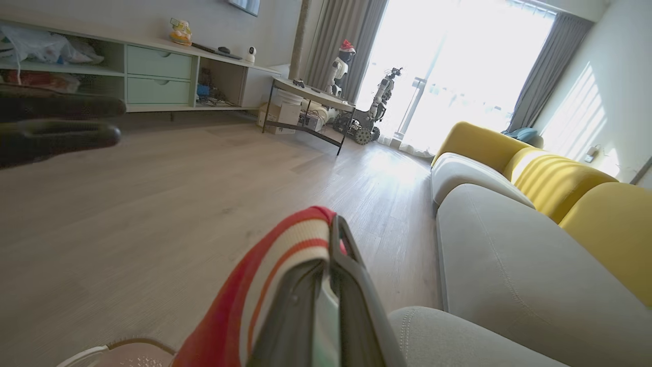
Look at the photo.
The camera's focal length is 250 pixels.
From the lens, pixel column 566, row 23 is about 2825 mm away.
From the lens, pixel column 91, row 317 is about 574 mm away.
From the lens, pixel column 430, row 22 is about 3406 mm away.
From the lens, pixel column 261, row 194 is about 1346 mm away.
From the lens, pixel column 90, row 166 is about 1103 mm away.
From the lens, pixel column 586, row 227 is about 1191 mm away.
